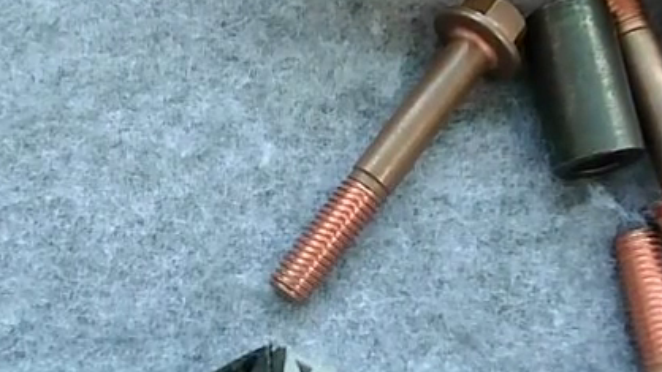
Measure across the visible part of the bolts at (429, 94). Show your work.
Real span: about 6.7 cm
Endpoints: (287, 253), (511, 4)
Span in pixels = sqrt((511 - 287)^2 + (253 - 4)^2) = 335 px
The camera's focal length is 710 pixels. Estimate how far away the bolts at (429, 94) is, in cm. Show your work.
Depth = focal length * real span / span in pixels = 710 * 6.7 / 335 = 14.2 cm
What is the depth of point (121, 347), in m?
0.14
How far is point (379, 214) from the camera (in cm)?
14.8
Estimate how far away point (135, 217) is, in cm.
14.9
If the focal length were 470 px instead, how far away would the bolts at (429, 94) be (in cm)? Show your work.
Depth = focal length * real span / span in pixels = 470 * 6.7 / 335 = 9.4 cm
